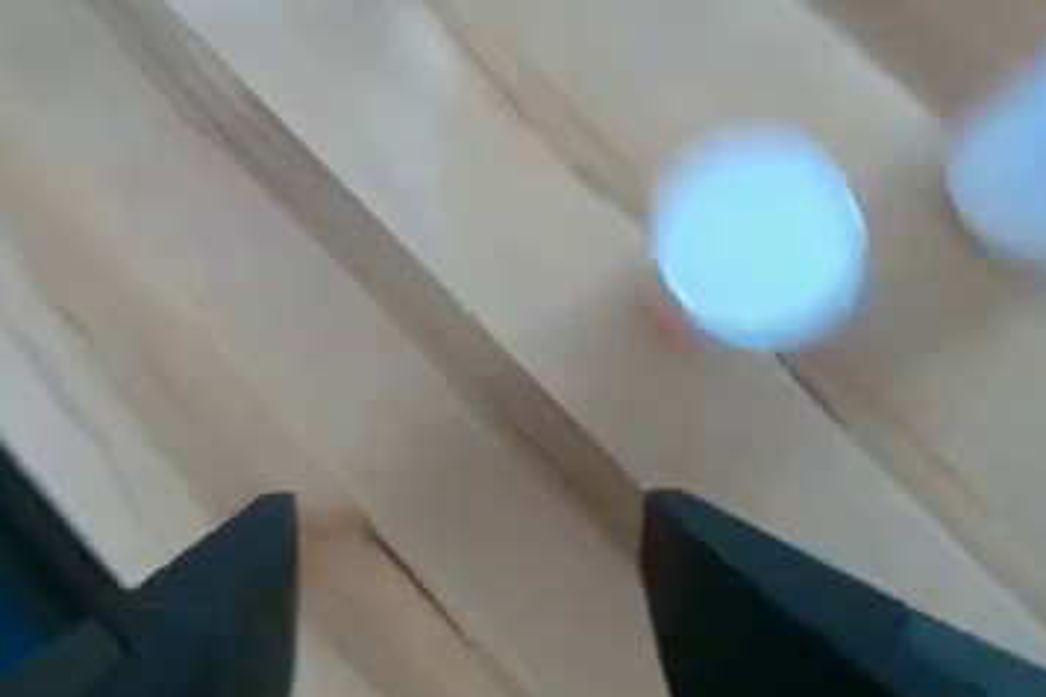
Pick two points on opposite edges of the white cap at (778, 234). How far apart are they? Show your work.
Physical size ≈ 2.7 cm
Edge pixels: (661, 278), (857, 206)
Size in the image = √((857 − 661)² + (278 − 206)²) = 209 px
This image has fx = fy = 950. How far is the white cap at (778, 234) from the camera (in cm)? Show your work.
Depth = focal length × physical size / size in the image = 950 × 2.7 / 209 = 12.3 cm
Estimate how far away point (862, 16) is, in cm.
18.3
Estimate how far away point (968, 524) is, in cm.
17.8
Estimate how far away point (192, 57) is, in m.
0.210
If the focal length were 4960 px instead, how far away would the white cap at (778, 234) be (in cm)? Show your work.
Depth = focal length × physical size / size in the image = 4960 × 2.7 / 209 = 64.1 cm
